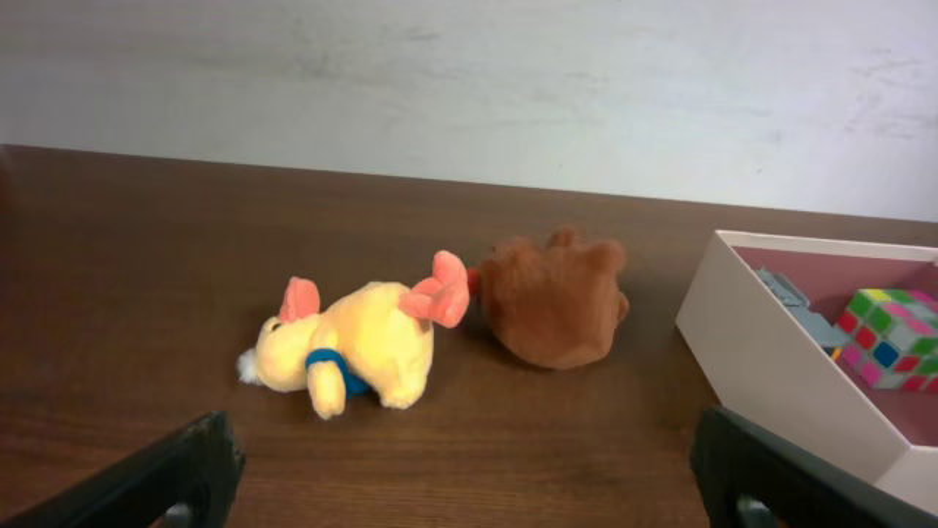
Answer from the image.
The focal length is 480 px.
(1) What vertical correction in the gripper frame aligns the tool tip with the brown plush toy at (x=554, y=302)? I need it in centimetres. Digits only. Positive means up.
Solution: -9.4
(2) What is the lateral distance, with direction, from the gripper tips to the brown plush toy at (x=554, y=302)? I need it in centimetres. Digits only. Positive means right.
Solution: 5.7
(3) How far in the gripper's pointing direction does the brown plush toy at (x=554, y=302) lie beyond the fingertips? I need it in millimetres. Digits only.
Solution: 211
